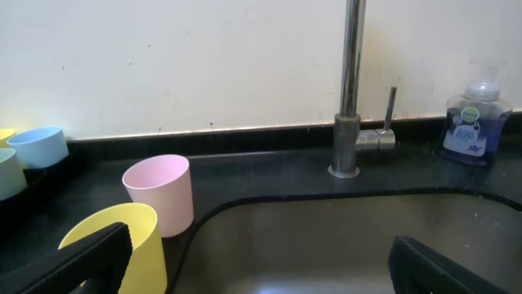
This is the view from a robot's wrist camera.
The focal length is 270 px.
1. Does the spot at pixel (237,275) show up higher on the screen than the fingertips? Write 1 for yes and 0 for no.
0.
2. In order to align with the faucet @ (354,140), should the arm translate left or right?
The faucet @ (354,140)? right.
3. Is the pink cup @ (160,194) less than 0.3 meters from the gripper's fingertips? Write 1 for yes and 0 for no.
1
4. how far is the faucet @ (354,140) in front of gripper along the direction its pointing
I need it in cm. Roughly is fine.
It's 28 centimeters.
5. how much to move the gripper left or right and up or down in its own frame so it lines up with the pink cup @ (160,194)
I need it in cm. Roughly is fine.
To line the gripper up with the pink cup @ (160,194) in its own frame, it should move 11 centimeters to the left and 11 centimeters down.
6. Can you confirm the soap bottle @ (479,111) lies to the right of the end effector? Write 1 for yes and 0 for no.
1
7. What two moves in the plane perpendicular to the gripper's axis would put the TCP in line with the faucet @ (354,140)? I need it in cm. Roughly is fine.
The alignment correction needed for the faucet @ (354,140) in the gripper's frame is 13 centimeters to the right and 9 centimeters down.
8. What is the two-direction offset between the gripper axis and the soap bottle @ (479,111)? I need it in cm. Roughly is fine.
Shift 32 centimeters to the right and 6 centimeters down.
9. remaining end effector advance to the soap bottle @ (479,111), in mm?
307 millimeters from the fingertips.
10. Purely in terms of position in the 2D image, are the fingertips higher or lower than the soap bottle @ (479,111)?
In the 2D image, the fingertips appear lower than the soap bottle @ (479,111).
